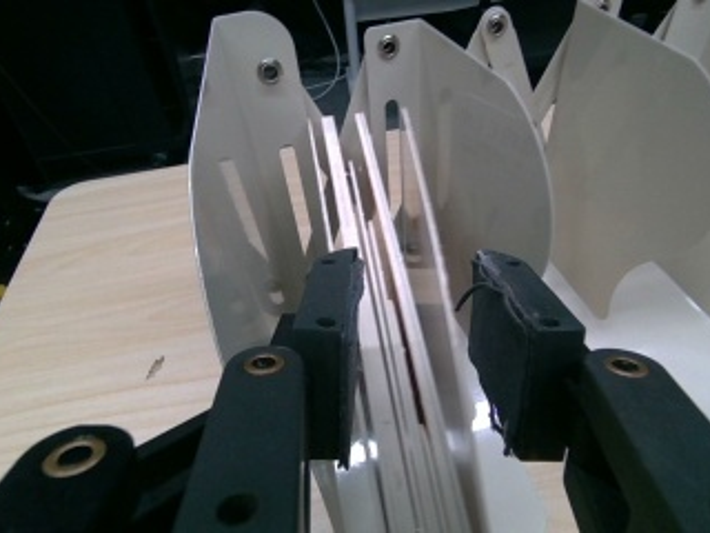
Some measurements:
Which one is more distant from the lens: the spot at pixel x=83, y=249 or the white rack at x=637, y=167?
spot at pixel x=83, y=249
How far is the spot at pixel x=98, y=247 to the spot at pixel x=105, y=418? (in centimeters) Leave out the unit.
14.8
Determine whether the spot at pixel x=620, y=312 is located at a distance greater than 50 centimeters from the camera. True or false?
false
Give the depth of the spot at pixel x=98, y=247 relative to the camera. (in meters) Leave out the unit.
0.355
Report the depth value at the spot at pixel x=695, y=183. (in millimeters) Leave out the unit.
164
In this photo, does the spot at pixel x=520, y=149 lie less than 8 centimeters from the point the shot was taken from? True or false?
false
